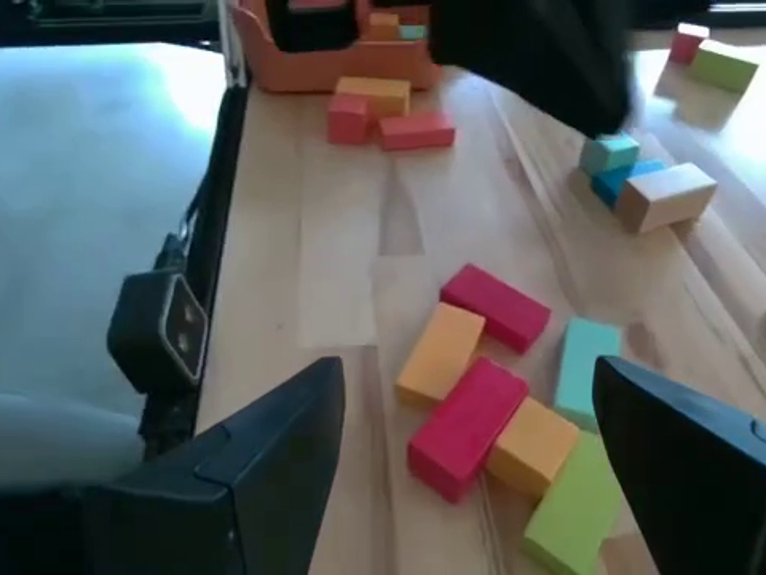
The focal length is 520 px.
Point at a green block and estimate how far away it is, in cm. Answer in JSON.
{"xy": [573, 518], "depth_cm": 22.4}
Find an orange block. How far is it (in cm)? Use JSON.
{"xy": [439, 358], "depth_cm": 27.4}
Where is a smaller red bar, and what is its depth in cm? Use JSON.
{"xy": [454, 440], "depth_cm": 23.0}
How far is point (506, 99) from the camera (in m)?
0.49
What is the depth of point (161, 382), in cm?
24.9
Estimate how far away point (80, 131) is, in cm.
186.5
